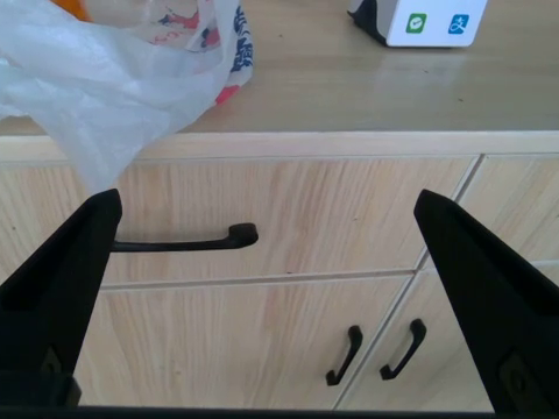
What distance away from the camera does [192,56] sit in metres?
0.205

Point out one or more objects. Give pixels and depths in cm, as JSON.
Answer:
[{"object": "shopping bag", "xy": [70, 70], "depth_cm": 15.6}, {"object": "scanner box", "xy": [418, 21], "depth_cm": 36.4}, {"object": "black drawer handle", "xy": [182, 242], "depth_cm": 25.8}]

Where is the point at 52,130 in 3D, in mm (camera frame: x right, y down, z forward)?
(-95, -33, 152)

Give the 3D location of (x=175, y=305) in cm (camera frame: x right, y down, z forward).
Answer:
(-9.1, 8.4, 32.5)

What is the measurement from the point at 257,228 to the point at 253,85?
10.4cm

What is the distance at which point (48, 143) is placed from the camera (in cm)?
20.1

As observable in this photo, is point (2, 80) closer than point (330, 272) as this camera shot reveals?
Yes

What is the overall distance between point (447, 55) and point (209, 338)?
0.357m

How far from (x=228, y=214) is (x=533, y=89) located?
272mm

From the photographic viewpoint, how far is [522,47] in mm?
426

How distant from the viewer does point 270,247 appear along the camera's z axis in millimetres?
292

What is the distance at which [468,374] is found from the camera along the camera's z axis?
56.6 cm

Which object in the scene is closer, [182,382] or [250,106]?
[250,106]

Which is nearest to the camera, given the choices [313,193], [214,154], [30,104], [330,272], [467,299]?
[467,299]

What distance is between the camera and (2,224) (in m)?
0.235

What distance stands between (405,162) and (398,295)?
0.544ft

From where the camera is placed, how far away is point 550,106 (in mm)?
309

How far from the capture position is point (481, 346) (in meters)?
0.096
